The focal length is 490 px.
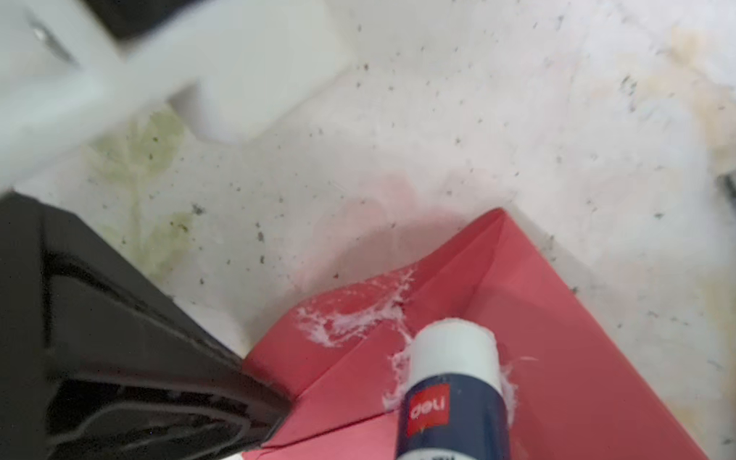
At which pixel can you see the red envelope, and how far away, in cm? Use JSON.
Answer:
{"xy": [621, 459], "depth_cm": 12.1}

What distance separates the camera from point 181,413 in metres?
0.124

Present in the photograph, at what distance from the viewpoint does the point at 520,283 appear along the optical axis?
138mm

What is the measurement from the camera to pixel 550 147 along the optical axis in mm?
147

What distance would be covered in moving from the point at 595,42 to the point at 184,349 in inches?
5.62

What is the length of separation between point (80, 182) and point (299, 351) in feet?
0.306

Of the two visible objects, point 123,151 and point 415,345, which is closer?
point 415,345

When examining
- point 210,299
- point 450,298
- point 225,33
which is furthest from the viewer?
point 210,299

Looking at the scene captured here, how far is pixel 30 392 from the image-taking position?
0.083 meters

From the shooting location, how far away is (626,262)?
0.461 ft

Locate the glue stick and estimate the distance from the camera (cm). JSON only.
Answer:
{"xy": [451, 422], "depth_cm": 9.5}

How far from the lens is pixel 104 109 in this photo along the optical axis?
7.2 cm

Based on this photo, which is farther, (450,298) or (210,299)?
(210,299)

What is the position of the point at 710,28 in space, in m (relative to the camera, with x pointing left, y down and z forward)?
(-0.107, -0.059, 0.139)

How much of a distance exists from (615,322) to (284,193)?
0.112 m

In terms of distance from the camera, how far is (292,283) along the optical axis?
0.163 metres

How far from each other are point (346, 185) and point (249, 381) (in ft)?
0.203

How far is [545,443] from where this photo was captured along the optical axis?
13.0 cm

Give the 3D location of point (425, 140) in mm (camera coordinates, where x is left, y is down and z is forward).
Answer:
(-19, -27, 156)
